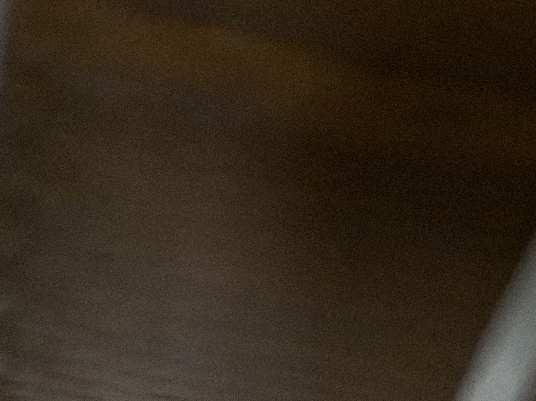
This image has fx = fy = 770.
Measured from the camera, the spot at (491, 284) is 0.17 metres away.
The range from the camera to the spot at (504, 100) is 0.16 metres.
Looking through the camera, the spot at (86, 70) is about 0.16 metres away.
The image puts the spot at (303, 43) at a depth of 0.16 metres.
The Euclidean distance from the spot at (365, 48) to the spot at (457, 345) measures 0.06 metres.
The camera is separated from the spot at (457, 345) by 0.17 metres.
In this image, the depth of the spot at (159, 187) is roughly 0.16 metres.
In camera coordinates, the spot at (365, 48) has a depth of 0.16 metres.
